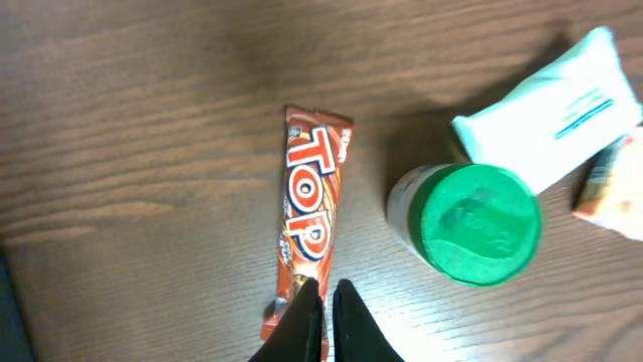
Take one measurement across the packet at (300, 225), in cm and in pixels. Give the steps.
Physical size ≈ 4.0 cm
Edge pixels: (281, 223), (335, 229)
Apparent size = √((335 - 281)² + (229 - 223)²) = 54 px
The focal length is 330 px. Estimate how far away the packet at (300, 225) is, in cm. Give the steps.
Distance = focal length · physical size / apparent size = 330 · 4.0 / 54 = 24.4 cm
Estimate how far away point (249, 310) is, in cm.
24.8
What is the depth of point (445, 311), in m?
0.258
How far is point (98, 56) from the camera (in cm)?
23.6
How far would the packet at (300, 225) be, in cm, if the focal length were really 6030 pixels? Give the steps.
Distance = focal length · physical size / apparent size = 6030 · 4.0 / 54 = 446.7 cm
